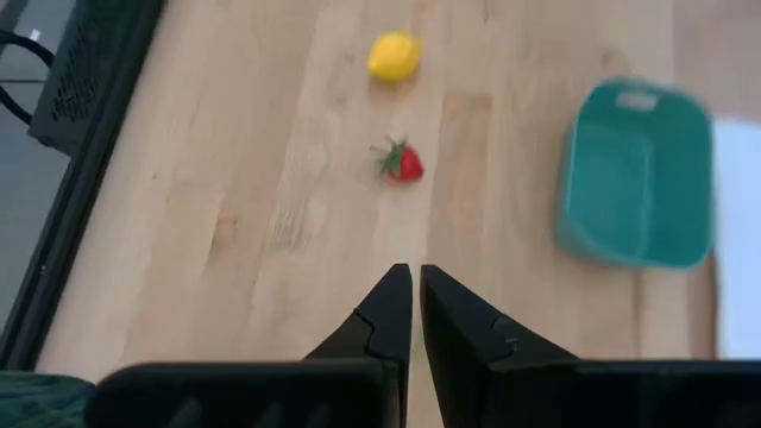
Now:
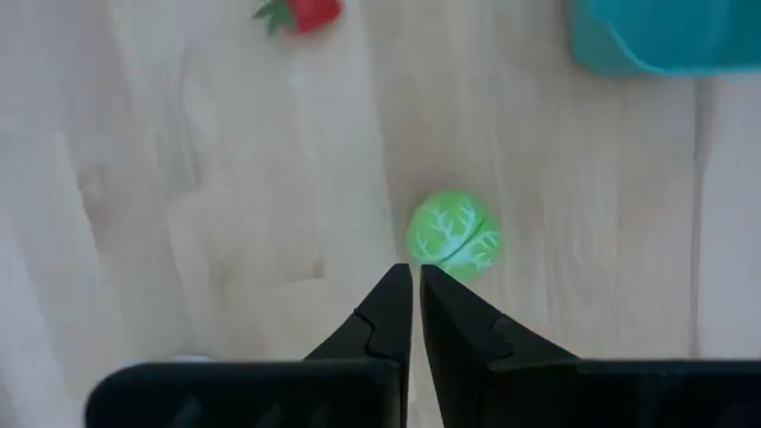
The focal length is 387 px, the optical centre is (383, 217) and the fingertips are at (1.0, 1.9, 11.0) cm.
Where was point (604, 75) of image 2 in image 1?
[575, 256]
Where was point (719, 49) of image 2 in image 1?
[647, 250]
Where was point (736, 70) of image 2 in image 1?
[658, 264]
